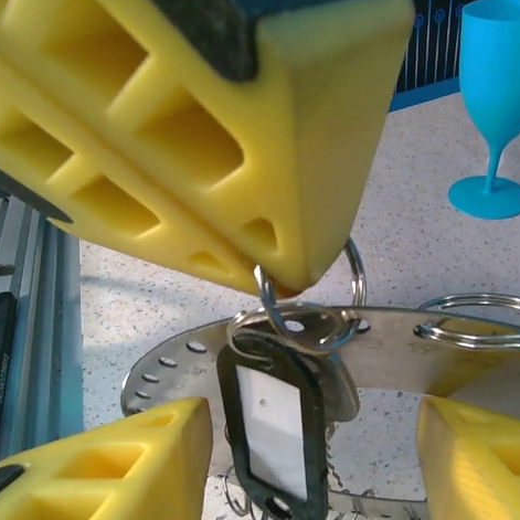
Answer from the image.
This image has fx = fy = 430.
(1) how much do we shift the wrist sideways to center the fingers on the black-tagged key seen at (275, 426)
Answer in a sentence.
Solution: The left/right gap between the gripper fingers and the black-tagged key seen at (275, 426) measures 0.3 inches to the left.
